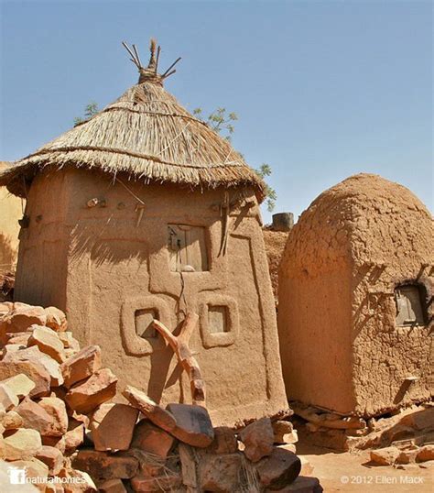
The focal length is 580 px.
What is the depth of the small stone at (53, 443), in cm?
460.4
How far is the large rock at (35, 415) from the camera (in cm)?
441.8
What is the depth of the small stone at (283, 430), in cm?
741.0
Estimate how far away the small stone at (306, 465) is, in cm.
688.3
